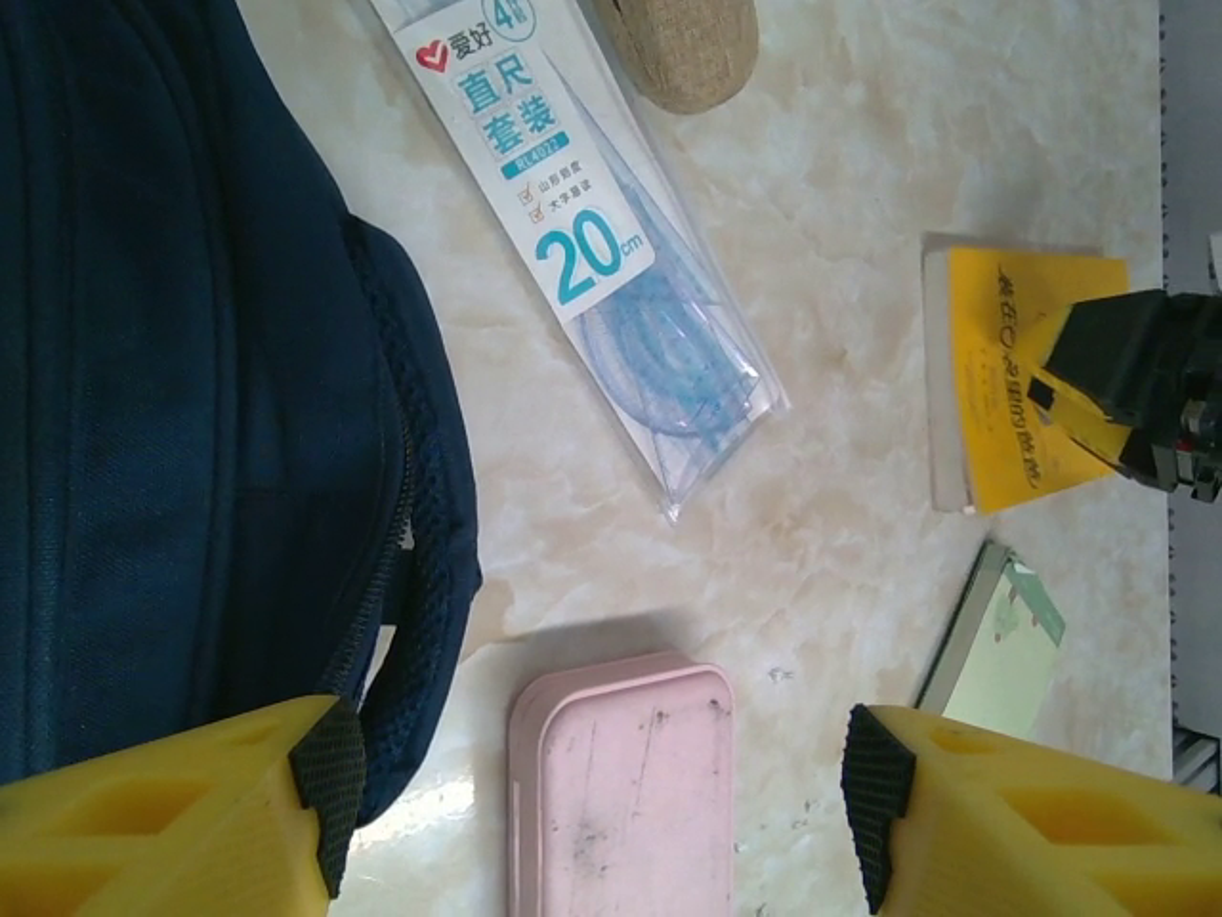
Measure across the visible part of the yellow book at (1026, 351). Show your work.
True size ≈ 14.6 cm
Edge pixels: (1026, 251), (1026, 501)
Size in pixels = 501 - 251 = 250 px
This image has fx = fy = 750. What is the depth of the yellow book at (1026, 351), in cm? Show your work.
Distance = focal length × true size / size in pixels = 750 × 14.6 / 250 = 43.8 cm
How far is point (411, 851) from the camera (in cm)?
25.1
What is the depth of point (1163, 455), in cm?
35.1
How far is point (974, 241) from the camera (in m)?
0.426
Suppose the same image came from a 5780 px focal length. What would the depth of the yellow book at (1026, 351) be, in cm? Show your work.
Distance = focal length × true size / size in pixels = 5780 × 14.6 / 250 = 337.6 cm
